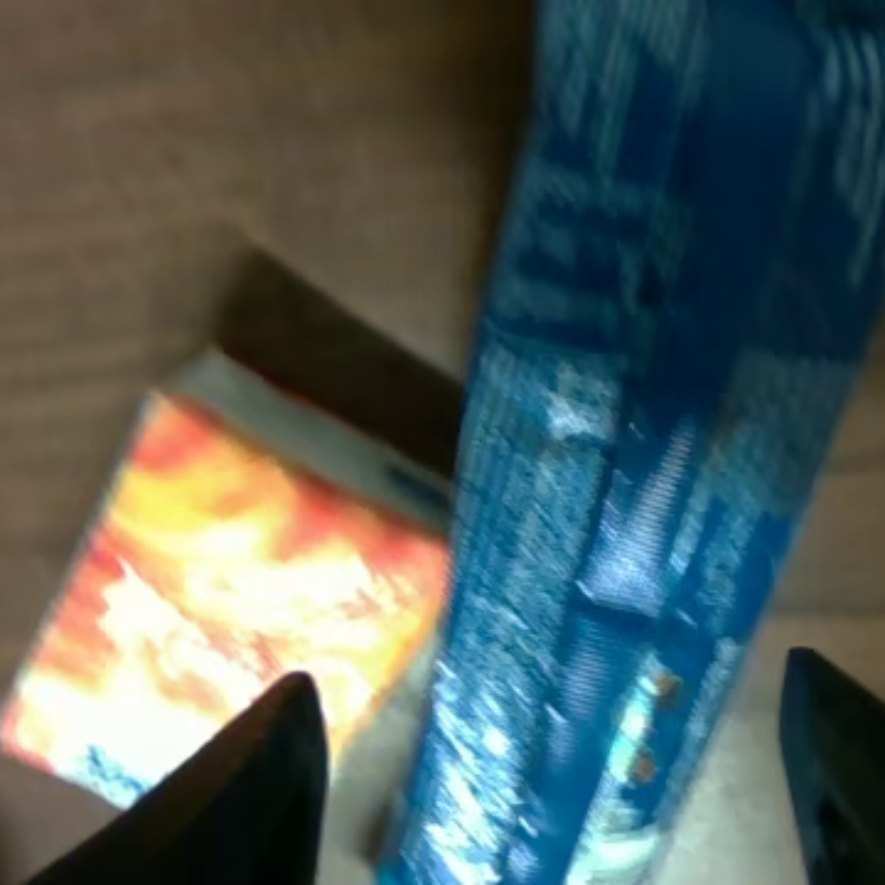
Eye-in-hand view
Which way must the orange packet at (232, 615) move to reach the blue bar at (714, 369), left or right?

Right

Starting from the blue bar at (714, 369), which way in the image do you go to reach the orange packet at (232, 615): up or down?

Down

